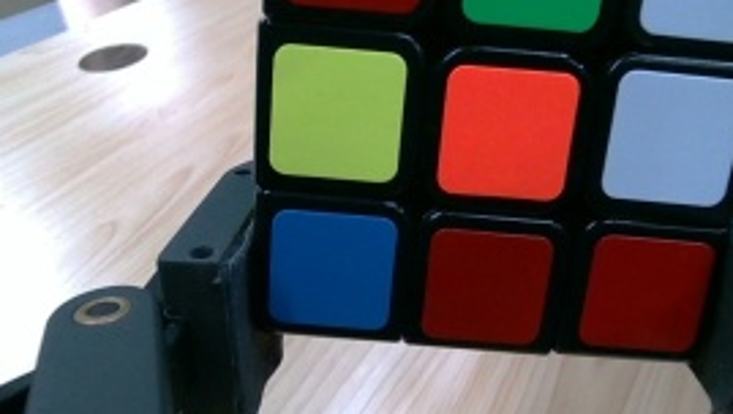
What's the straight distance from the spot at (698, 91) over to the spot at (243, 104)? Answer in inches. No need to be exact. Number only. 13
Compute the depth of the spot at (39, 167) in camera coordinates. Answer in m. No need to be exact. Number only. 0.33
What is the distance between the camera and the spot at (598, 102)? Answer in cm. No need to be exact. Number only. 7
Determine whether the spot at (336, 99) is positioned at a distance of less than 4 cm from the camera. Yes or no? no
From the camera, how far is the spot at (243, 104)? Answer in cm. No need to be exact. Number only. 37
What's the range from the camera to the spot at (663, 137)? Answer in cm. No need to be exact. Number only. 7
